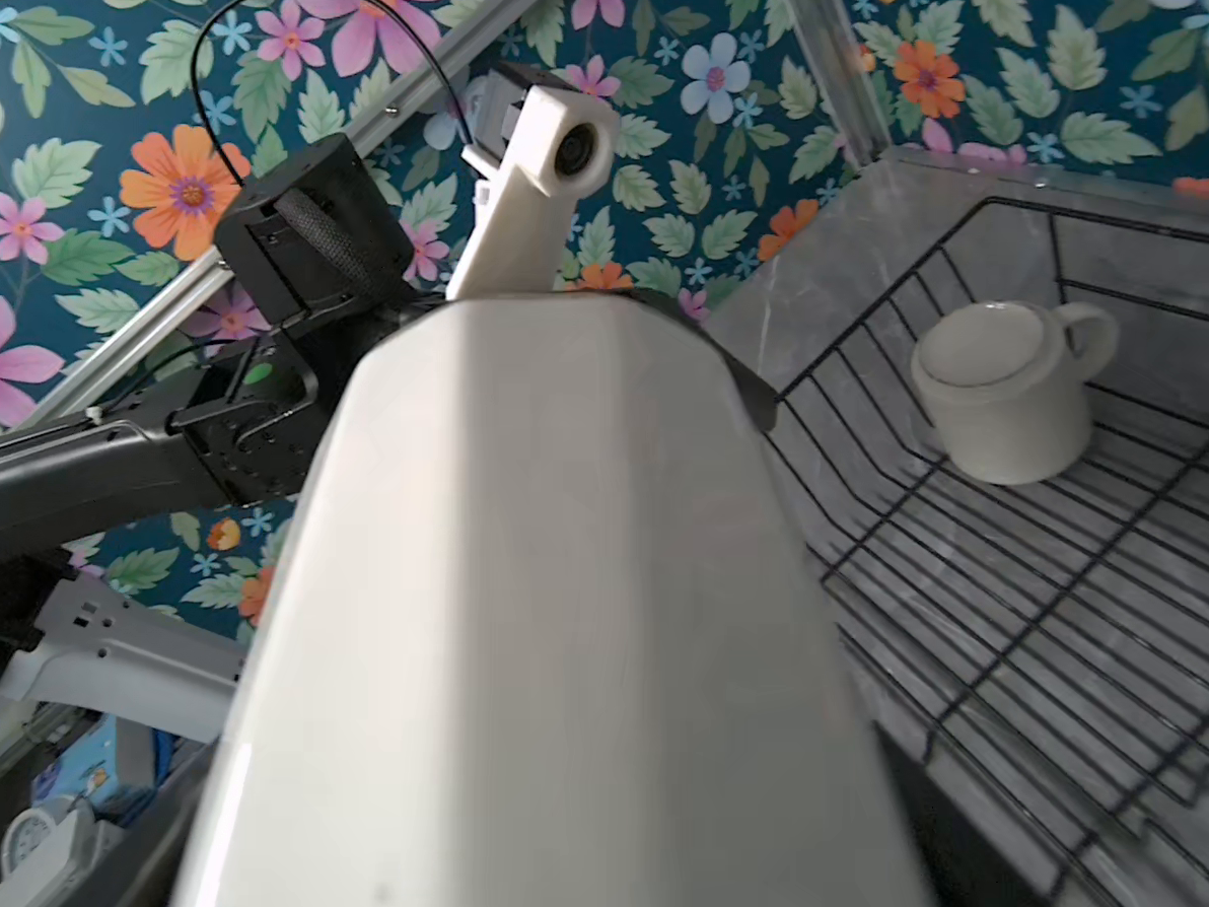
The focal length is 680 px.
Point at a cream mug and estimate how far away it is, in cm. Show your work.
Location: (998, 400)
Opposite edges: (1010, 486), (1015, 300)
Size in pixels = √((1015 − 1010)² + (486 − 300)²) = 186 px
Actual size ≈ 11.1 cm
Depth = focal length × actual size ÷ size in pixels = 680 × 11.1 ÷ 186 = 40.6 cm
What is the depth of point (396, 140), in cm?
69.5
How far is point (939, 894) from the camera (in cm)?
7.0
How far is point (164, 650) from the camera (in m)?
0.465
